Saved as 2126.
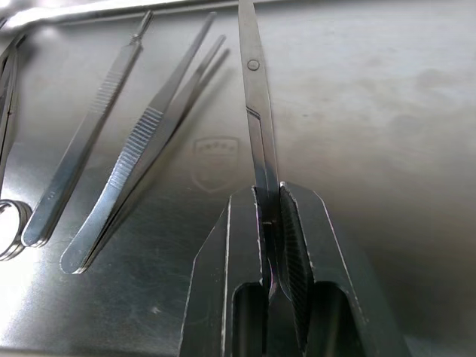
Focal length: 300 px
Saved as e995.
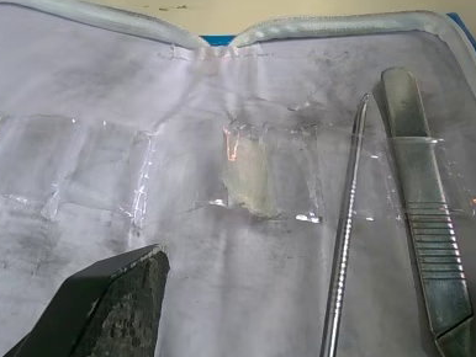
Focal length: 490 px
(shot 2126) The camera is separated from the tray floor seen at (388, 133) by 11.7 centimetres.
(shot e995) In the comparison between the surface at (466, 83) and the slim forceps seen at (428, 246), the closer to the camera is the slim forceps seen at (428, 246).
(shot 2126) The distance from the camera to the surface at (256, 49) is 12.6 centimetres.
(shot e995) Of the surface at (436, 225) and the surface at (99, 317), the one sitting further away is the surface at (436, 225).
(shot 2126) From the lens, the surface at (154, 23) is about 15.7 centimetres away.
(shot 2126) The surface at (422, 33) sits 13.4 centimetres from the camera.
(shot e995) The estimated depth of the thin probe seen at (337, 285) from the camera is 10.1 centimetres.
